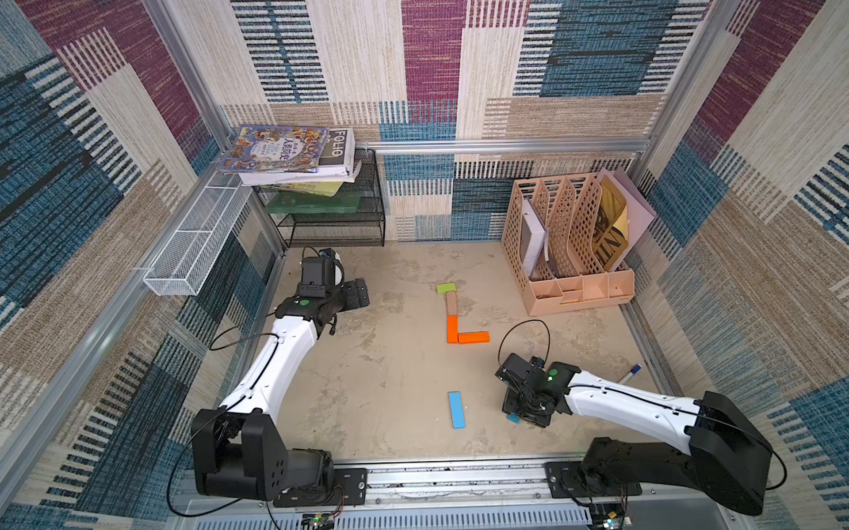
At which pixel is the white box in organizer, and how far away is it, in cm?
(532, 232), 95.9 cm
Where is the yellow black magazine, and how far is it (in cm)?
(610, 236), 99.6 cm
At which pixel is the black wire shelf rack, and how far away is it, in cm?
(300, 230), 121.0 cm
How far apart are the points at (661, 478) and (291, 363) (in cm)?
61.6
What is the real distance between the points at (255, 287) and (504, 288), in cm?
81.9
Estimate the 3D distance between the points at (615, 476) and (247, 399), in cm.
64.6
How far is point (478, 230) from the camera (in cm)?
124.1
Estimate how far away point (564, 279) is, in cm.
99.9
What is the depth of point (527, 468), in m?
0.787
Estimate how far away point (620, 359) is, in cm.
94.1
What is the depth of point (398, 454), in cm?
79.4
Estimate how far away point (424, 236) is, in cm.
125.0
